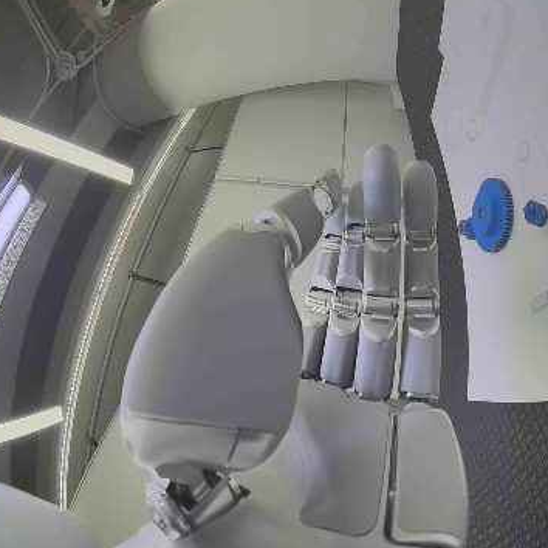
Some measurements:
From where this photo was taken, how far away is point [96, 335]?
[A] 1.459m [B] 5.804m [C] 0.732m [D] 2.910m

A

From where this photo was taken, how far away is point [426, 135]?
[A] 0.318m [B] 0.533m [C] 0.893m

A

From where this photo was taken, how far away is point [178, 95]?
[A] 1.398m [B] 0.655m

A

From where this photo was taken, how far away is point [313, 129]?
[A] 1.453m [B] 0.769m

A

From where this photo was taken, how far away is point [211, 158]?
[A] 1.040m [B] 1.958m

B

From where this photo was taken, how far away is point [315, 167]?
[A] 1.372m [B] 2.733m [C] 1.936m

A

